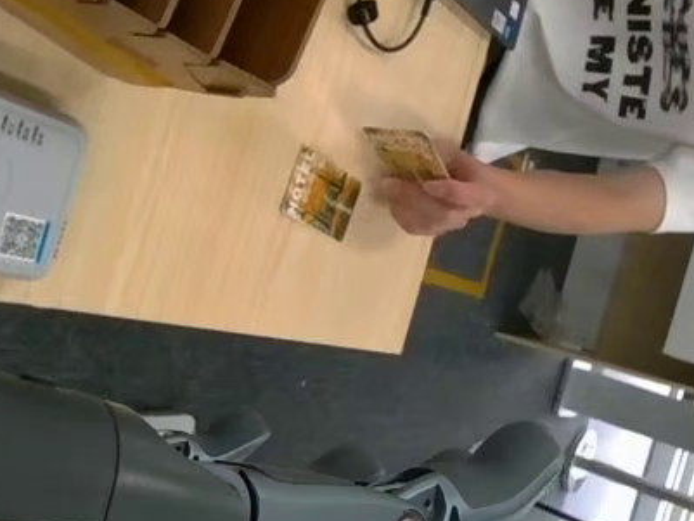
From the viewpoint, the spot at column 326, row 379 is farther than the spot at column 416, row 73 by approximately 131.7 centimeters.
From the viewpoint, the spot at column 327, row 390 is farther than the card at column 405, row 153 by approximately 137.8 centimeters.
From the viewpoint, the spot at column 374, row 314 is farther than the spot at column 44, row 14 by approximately 33.1 centimeters.
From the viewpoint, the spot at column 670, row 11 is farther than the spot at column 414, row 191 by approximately 21.7 centimeters.
